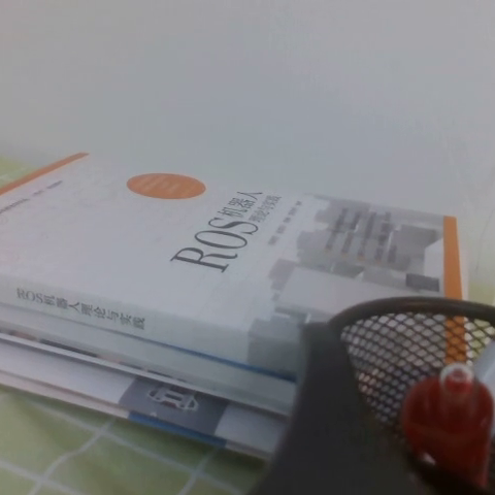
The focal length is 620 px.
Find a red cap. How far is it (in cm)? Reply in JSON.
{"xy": [446, 421], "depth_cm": 11.0}
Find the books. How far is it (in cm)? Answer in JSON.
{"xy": [138, 267], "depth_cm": 29.1}
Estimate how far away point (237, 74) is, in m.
0.490
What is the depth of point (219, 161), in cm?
52.5
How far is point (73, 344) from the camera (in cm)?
28.0
